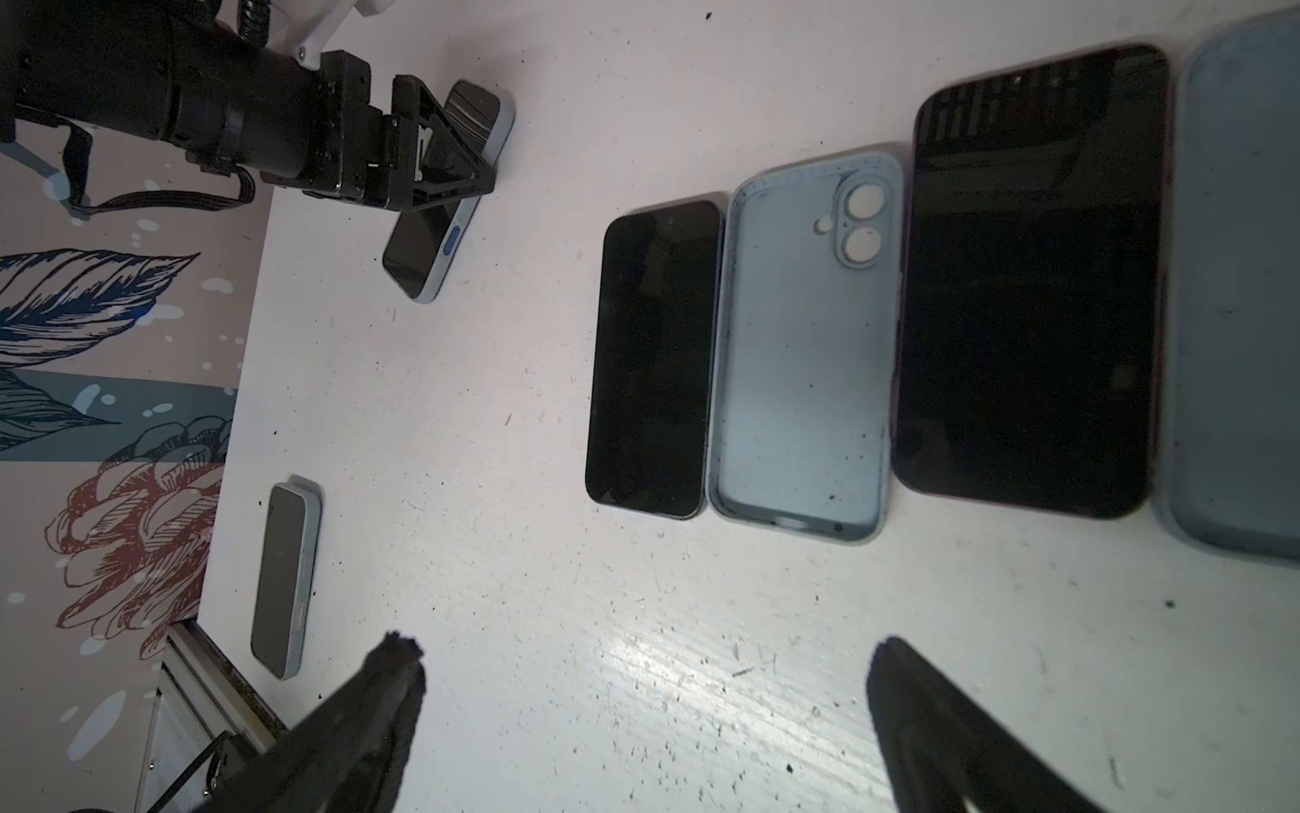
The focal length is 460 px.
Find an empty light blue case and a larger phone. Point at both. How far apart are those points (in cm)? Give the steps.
Empty light blue case: pixel (801, 353), depth ≈ 20.3 cm
Larger phone: pixel (1034, 282), depth ≈ 16.0 cm
Gap across the image ≈ 7.0 cm
Depth gap = 20.3 - 16.0 = 4.3 cm
Straight-line distance = √(gap across the image² + depth gap²) = √(7.0² + 4.3²) = 8.2 cm
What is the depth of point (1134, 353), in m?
0.14
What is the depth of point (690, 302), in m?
0.23
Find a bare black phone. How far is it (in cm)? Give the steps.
Location: (651, 360)
Edges: (642, 511), (665, 206)
Size in pixels = √((665 - 642)² + (511 - 206)²) = 306 px
Actual size ≈ 14.7 cm
Depth = focal length · actual size / size in pixels = 460 · 14.7 / 306 = 22.1 cm
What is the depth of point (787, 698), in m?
0.19
